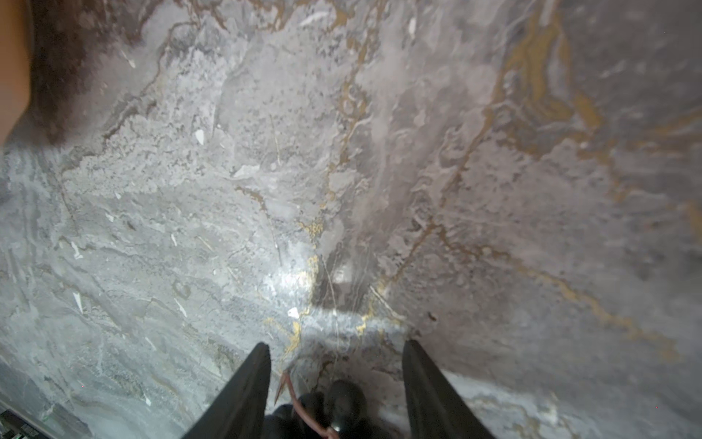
to point at the dark grapes at (344, 397) how must the gripper move in left right and up down
(in cm)
Answer:
right 0.2 cm; down 1.6 cm
